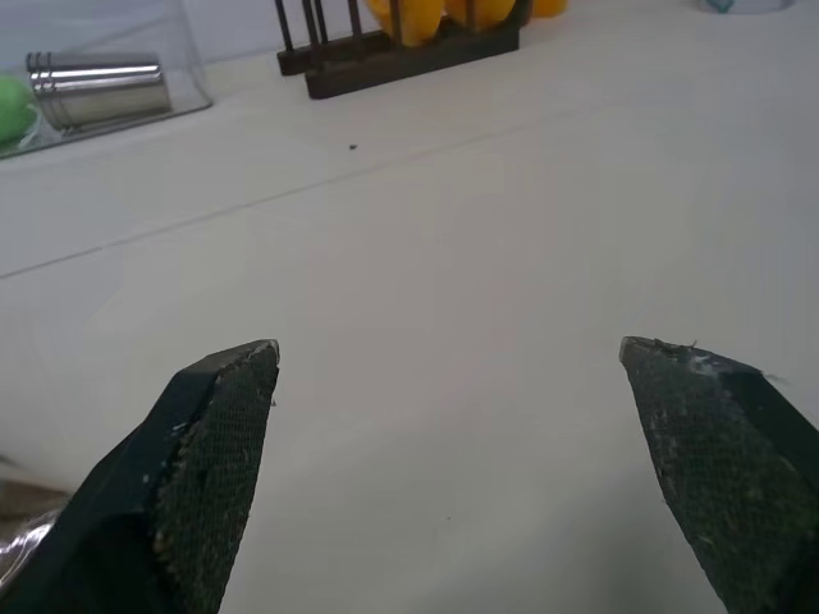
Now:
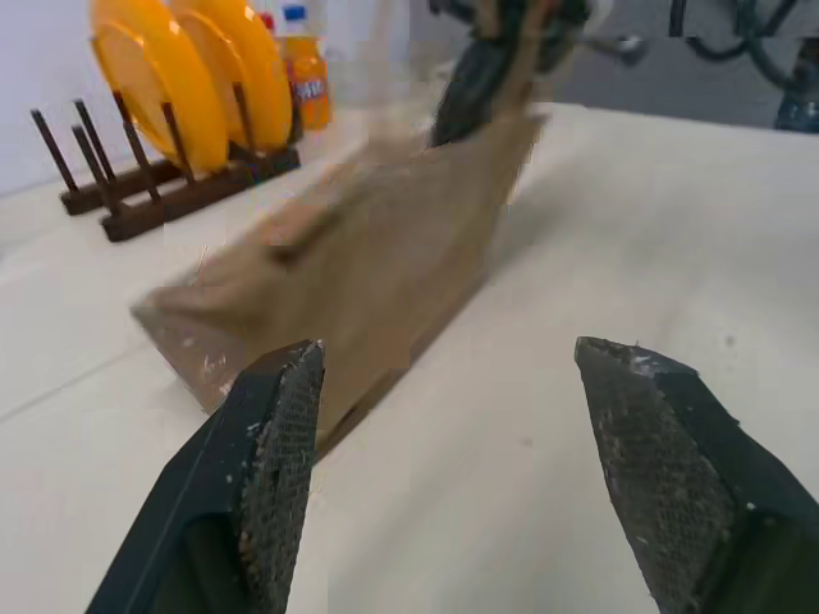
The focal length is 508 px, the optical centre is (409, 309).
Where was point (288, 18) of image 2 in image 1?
out of view
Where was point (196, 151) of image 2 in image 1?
[409, 16]
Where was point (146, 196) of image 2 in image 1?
[354, 61]
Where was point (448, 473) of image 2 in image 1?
hidden
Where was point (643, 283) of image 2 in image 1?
out of view
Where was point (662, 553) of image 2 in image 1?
on the gripper
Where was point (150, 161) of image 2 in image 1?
[364, 31]
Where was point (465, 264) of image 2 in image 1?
moved
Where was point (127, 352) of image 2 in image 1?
[302, 189]
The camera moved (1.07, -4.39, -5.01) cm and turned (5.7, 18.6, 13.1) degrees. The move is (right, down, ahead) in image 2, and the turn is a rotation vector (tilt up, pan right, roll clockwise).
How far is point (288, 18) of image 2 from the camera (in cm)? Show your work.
Same point in image 1: out of view, so can't triangulate
Depth ≈ 57.8 cm
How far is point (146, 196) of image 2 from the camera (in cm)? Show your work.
Same point in image 1: (354, 61)
Lens distortion: small
Without the rotation = (354, 61) rotated by (-5.7, -18.6, -13.1) degrees = (127, 137)
Shift in y = 137 − 196 = -59 px
Pixels from centre = 137 − 309 = -172 px
Depth = (focal length × move down − pixels from centre × move ahead) ÷ shift = (508 × (-4.39) − (-172) × (-5.01)) ÷ (-59) = (-2230.12 − 861.72) ÷ (-59) = -3091.84 ÷ (-59) = 52.4 cm
